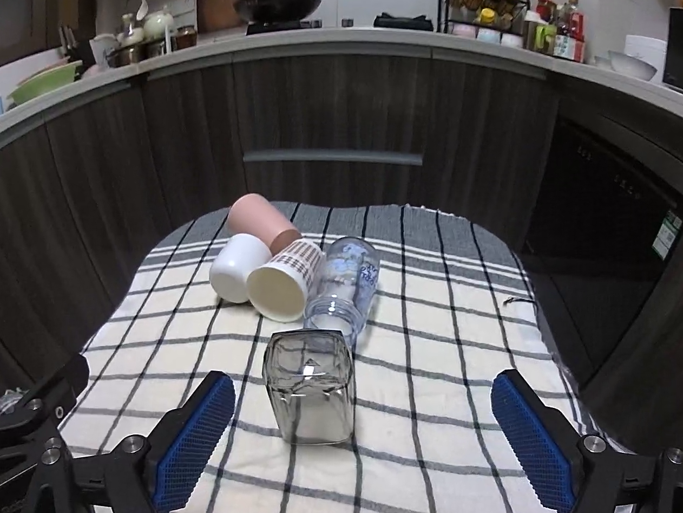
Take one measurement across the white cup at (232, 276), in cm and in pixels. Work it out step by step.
Real size ≈ 8.6 cm
Edges: (221, 299), (254, 236)
Apparent size = √((254 − 221)² + (299 − 236)²) = 71 px
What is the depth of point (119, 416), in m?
0.247
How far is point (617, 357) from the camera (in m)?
0.539
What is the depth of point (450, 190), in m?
1.041
